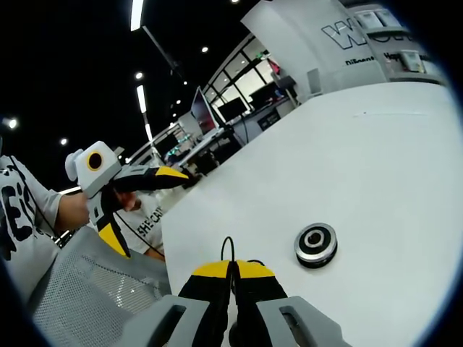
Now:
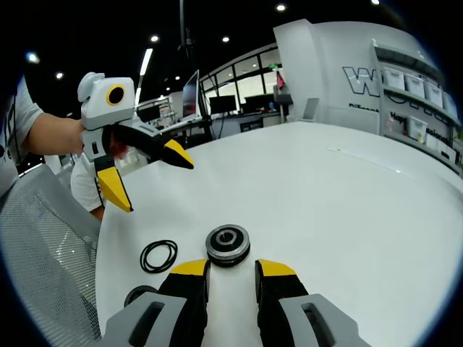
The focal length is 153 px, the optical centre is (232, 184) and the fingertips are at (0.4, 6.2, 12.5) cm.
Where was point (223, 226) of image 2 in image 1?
[308, 227]
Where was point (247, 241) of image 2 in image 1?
[334, 237]
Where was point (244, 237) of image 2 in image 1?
[331, 234]
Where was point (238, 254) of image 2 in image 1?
[329, 253]
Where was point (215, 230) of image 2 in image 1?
[301, 233]
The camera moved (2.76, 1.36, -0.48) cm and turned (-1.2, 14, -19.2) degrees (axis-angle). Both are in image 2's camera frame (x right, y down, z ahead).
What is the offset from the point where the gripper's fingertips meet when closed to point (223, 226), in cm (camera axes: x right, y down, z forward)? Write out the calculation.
In image 1: (308, 227)
Lens distortion: too large to triangulate
Depth ≈ 15.3 cm
Right of the camera = (x − centre x) × depth / focal length = (223 − 232) × 15.3 / 153 = -0.9 cm
Down from the camera = (y − centre y) × depth / focal length = (226 − 184) × 15.3 / 153 = 4.2 cm
Offset = (right, down, depth) − fingertips = (-0.9, 4.2, 15.3) − (0.4, 6.2, 12.5) = (-1.3, -2.0, 2.8) cm
If I closed now, would that point be between the fingertips? no
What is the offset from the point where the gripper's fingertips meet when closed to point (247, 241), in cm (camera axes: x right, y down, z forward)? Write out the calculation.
In image 1: (334, 237)
Lens distortion: too large to triangulate
Depth ≈ 13.3 cm
Right of the camera ≈ 1.4 cm
Down from the camera ≈ 5.1 cm
Offset = (right, down, depth) − fingertips = (1.4, 5.1, 13.3) − (0.4, 6.2, 12.5) = (1.0, -1.1, 0.8) cm
If I closed now, would that point be between the fingertips? maybe
